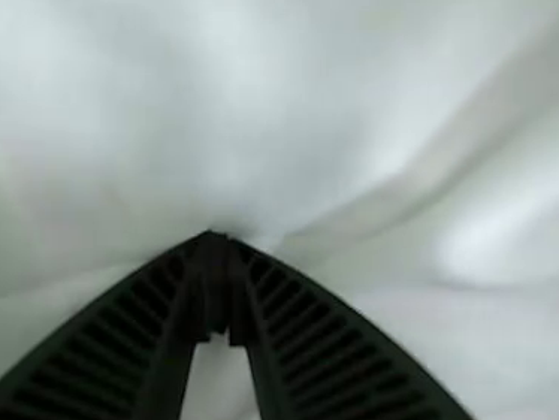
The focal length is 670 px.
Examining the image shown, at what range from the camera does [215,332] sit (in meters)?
0.123

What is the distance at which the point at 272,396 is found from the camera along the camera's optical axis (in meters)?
0.095

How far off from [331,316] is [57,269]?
2.11 inches

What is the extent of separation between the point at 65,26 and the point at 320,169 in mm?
49

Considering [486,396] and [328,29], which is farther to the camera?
[486,396]

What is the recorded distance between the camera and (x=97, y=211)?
121 mm

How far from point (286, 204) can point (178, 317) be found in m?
0.028

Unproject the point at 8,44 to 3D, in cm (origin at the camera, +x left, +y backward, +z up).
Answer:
(4.5, -10.8, 2.7)

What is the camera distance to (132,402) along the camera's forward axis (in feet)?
0.299

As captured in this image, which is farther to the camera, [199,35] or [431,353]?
[431,353]

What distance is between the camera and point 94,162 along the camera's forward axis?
11.7cm

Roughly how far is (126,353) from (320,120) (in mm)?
48

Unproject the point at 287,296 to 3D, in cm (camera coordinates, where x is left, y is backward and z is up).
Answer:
(-0.1, -11.2, -1.4)

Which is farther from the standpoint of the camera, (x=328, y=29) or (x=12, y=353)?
(x=12, y=353)

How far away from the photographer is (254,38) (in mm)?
107

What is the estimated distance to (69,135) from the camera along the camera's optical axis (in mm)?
115

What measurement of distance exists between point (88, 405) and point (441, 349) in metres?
0.069

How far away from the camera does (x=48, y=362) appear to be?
0.096 metres

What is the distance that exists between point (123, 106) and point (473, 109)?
5.9 cm

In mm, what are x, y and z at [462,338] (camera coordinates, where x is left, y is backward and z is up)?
(-34, -130, -24)

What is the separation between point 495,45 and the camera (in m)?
0.108
